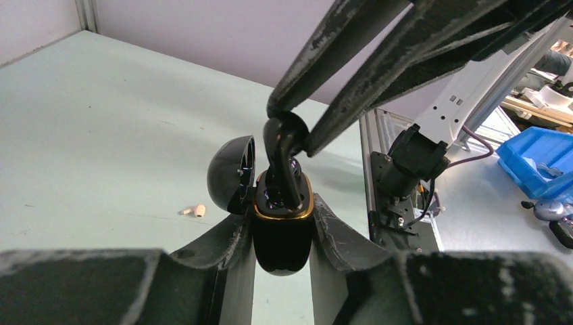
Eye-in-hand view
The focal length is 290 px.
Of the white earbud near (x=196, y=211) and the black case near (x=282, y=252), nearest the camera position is the black case.
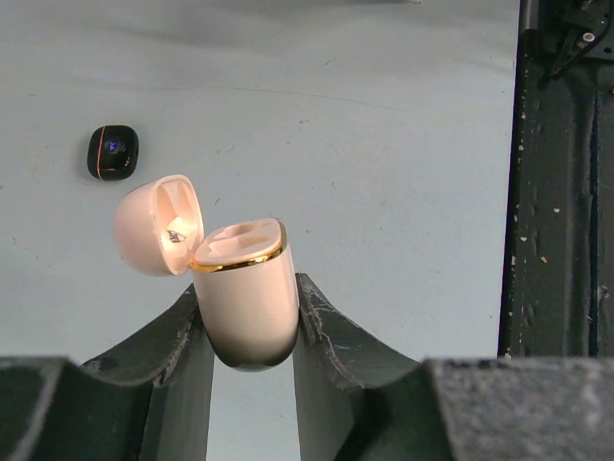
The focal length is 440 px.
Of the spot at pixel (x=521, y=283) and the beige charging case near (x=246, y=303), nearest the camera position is the beige charging case near (x=246, y=303).
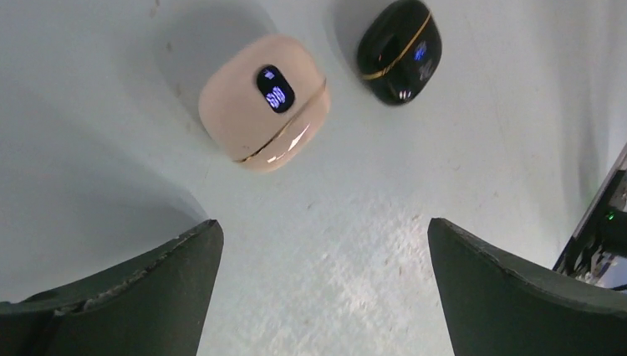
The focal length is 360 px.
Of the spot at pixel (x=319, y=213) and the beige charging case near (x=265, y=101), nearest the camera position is the beige charging case near (x=265, y=101).
